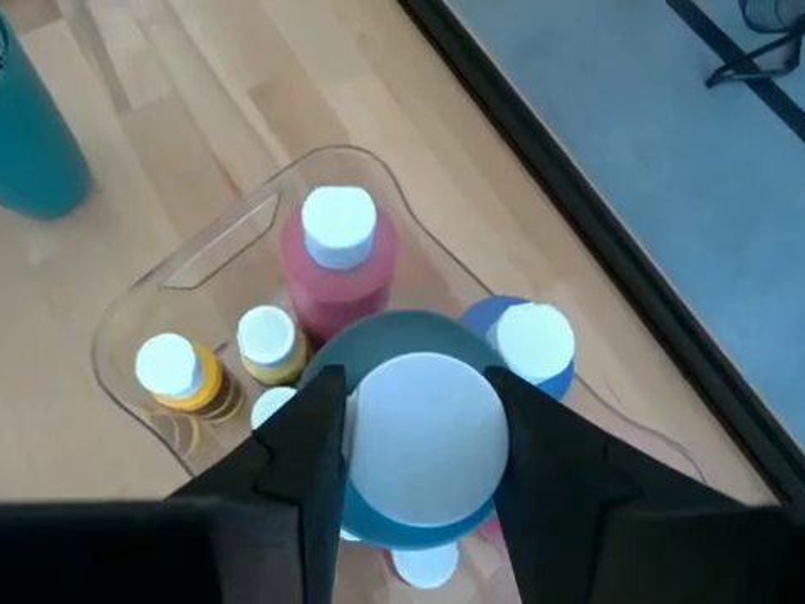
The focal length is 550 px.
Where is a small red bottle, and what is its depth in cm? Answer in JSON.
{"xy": [339, 235], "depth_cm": 19.5}
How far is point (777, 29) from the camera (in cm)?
142.1
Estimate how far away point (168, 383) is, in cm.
24.0
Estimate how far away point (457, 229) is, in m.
0.382
